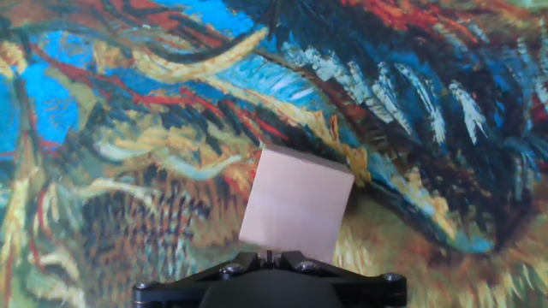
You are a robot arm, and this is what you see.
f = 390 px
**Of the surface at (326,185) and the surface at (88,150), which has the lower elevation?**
The surface at (88,150)

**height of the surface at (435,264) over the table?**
Around 0.000 m

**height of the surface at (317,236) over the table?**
Around 0.057 m

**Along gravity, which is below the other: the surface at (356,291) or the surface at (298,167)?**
The surface at (298,167)

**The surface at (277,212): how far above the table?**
Around 0.057 m

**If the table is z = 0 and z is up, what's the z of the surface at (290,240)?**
Around 0.057 m

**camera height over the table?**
Around 0.293 m

